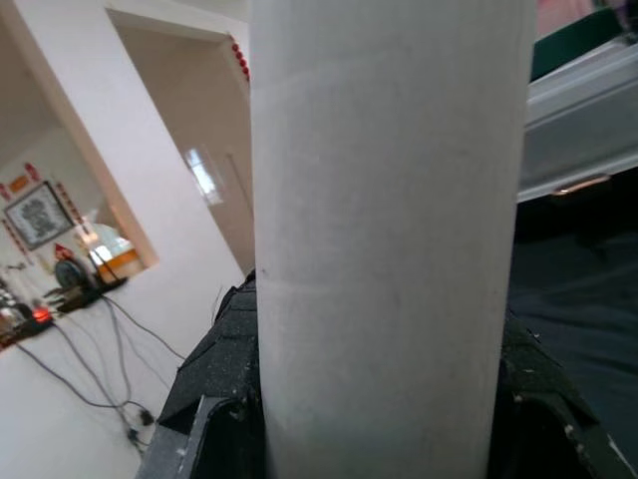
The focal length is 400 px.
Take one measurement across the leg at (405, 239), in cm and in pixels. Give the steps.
Physical size ≈ 3.7 cm
Opposite edges: (256, 239), (512, 239)
Size in the image = 512 − 256 = 256 px
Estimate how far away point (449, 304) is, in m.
0.053
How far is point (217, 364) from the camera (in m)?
0.065
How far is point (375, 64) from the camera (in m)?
0.051
